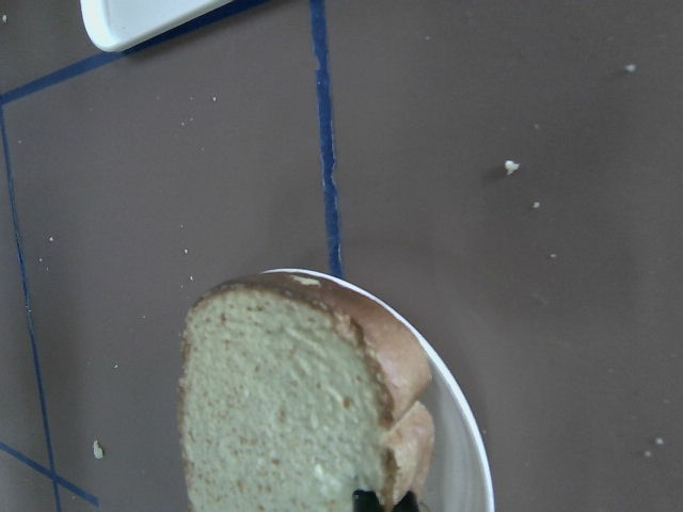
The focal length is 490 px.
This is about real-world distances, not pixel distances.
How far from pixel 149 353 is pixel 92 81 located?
0.22 m

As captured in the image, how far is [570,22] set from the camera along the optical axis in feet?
0.64

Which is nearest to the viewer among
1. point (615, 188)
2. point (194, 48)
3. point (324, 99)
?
point (615, 188)

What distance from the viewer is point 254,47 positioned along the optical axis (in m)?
0.29

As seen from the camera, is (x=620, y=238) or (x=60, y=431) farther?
(x=60, y=431)

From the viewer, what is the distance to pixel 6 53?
463mm

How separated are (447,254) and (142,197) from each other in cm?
24.5

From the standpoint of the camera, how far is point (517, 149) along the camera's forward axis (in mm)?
212

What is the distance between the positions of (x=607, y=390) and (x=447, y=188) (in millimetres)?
111

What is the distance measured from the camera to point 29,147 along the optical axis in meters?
0.46

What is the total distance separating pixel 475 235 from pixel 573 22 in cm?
9.4

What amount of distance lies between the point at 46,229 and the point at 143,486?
25.3 cm

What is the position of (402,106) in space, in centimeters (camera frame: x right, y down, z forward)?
(2.9, -7.2, 24.0)

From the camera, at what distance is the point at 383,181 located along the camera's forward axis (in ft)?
0.82

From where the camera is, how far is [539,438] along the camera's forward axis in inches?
8.83

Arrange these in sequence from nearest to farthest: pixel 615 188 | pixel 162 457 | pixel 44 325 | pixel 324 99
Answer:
pixel 615 188, pixel 324 99, pixel 162 457, pixel 44 325

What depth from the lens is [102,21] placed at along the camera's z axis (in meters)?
0.36

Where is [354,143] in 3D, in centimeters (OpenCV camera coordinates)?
(0.6, -5.8, 25.8)

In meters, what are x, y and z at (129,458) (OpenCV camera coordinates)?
(-0.189, 0.181, 0.436)

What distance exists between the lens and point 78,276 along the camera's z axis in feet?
1.45

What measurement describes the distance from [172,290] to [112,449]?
0.640ft

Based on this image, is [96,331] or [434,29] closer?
[434,29]

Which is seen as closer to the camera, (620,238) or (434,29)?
(620,238)
